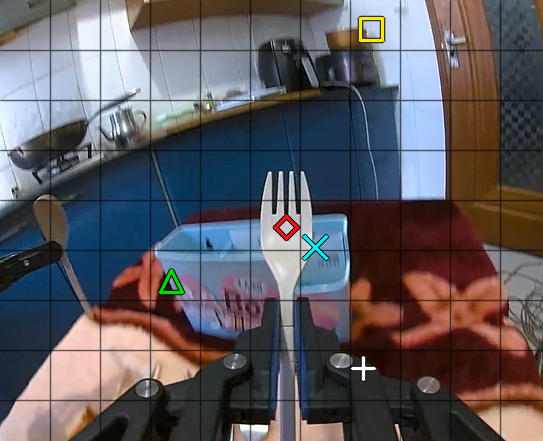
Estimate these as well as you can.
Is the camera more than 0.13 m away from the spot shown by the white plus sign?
No

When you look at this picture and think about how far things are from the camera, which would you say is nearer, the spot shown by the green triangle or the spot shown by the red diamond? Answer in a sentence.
The spot shown by the red diamond is in front.

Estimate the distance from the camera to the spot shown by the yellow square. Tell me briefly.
Maybe 1.233 m.

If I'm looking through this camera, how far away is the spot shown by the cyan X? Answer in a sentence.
It's roughly 0.280 m from the lens.

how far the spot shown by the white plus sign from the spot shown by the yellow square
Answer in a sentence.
My estimate is 1.673 m.

